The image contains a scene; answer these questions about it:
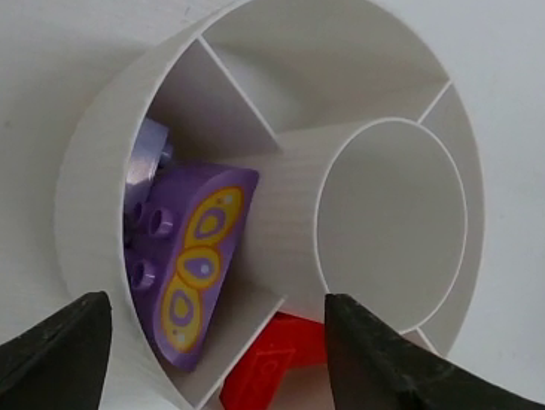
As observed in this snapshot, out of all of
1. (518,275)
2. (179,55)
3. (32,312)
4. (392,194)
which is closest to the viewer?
(179,55)

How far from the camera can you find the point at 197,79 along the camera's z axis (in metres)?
0.170

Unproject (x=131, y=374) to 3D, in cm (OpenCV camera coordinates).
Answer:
(-6.1, 7.4, 24.5)

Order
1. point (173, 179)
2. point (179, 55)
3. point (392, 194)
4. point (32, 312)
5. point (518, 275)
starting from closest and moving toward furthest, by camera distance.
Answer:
1. point (179, 55)
2. point (173, 179)
3. point (392, 194)
4. point (32, 312)
5. point (518, 275)

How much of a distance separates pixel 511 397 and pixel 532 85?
37.5 centimetres

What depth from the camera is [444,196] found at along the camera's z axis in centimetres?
18.6

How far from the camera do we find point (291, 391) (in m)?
0.217

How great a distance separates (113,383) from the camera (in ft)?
0.790

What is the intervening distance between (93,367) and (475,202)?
16.0cm

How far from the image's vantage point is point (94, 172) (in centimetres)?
16.2

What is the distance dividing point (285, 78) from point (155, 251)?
0.121 m

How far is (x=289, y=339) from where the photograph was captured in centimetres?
20.2

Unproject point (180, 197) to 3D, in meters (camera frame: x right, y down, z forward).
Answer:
(-0.027, -0.002, 0.167)

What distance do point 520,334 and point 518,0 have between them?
0.225 meters

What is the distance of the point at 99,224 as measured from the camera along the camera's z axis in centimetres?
15.6

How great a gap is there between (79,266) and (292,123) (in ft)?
0.436

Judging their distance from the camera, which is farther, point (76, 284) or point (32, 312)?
point (32, 312)

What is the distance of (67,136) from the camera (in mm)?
230

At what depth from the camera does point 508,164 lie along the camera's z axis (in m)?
0.397

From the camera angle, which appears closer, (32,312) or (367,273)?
(367,273)

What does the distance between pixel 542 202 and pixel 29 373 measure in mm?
403

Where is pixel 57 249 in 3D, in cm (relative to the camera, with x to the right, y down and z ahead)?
(-7.7, 1.6, 20.4)

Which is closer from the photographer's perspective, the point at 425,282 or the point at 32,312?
the point at 425,282
